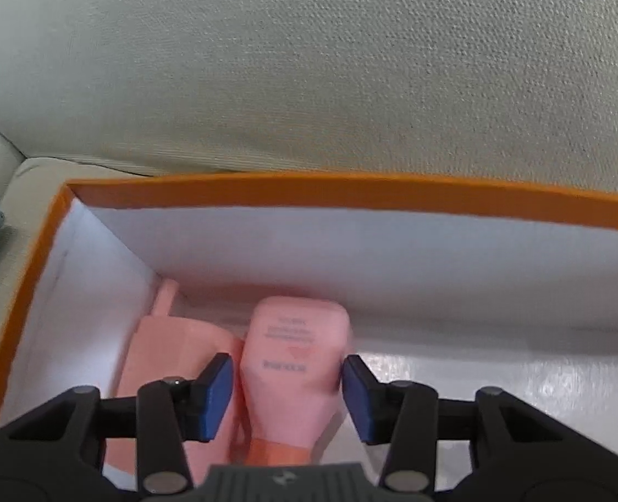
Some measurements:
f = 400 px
Depth comparison of the surface at (207, 395) and the surface at (293, 479): the farther is the surface at (207, 395).
Measured in 3D, the distance from the surface at (71, 438) to the surface at (39, 445) is 0.7 cm.
The camera depth at the surface at (94, 429) is 7.3 cm.
distance from the surface at (293, 479) to the surface at (94, 429) is roughly 4.6 cm
Between the surface at (362, 396) and the surface at (39, 445), the object deeper in the scene is the surface at (362, 396).
